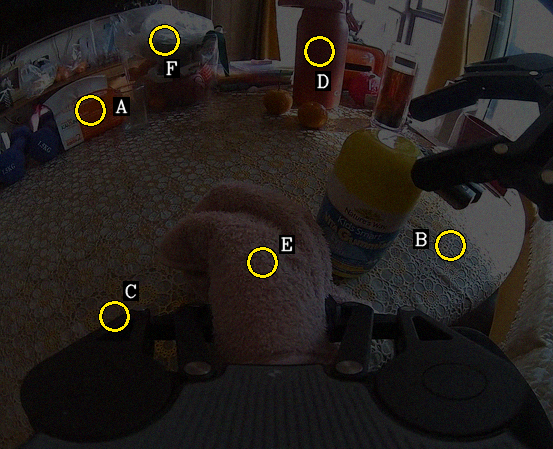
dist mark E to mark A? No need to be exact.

44 centimetres.

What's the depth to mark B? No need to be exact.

24 centimetres.

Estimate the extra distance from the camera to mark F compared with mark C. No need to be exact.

15 centimetres.

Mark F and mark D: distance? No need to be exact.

27 centimetres.

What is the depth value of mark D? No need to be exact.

39 centimetres.

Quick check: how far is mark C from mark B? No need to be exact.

33 centimetres.

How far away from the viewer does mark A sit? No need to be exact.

32 centimetres.

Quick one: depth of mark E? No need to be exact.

11 centimetres.

